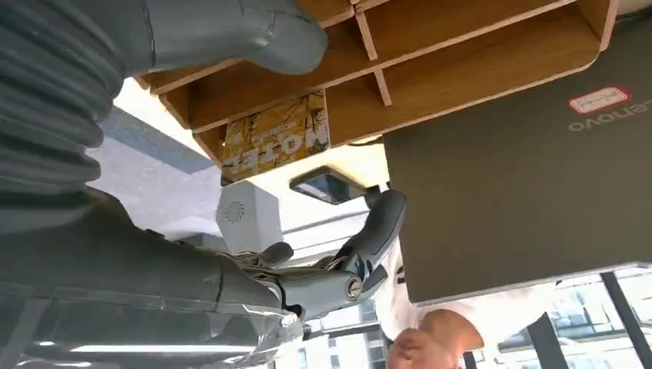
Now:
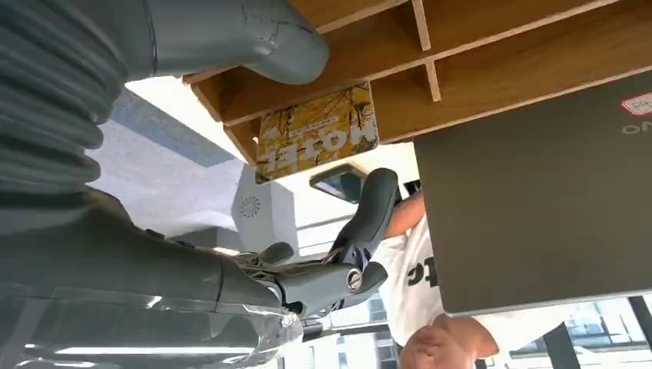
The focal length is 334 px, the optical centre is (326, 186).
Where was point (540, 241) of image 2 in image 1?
[495, 232]
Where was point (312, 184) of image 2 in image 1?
[292, 188]
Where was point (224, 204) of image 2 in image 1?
[209, 210]
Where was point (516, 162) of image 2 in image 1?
[476, 159]
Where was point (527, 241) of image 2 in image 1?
[484, 232]
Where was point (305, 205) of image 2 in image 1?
[290, 209]
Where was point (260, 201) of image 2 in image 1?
[244, 206]
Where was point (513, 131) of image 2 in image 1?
[473, 131]
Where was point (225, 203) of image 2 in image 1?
[209, 209]
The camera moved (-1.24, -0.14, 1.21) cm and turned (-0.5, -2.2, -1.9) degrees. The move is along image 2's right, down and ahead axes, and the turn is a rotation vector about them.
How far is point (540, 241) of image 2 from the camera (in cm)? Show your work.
Same point in image 1: (495, 232)
Lens distortion: small
Corrected for the turn = (495, 232) rotated by (0.5, 2.2, 1.9) degrees = (510, 236)
Shift in x = 510 - 540 = -30 px
Pixels from centre = 510 - 326 = 184 px
Depth = (focal length · move right - pixels from centre · move ahead) / shift = (334 · (-1.24) - 184 · 1.21) / (-30) = (-414.16 - 222.64) / (-30) = -636.8 / (-30) = 21.2 cm
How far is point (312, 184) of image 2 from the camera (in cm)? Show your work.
Same point in image 1: (292, 188)
Lens distortion: small
Corrected for the turn = (292, 188) rotated by (0.5, 2.2, 1.9) degrees = (305, 184)
Shift in x = 305 - 312 = -7 px, too small to triangulate
Estimated depth ≈ 54.3 cm
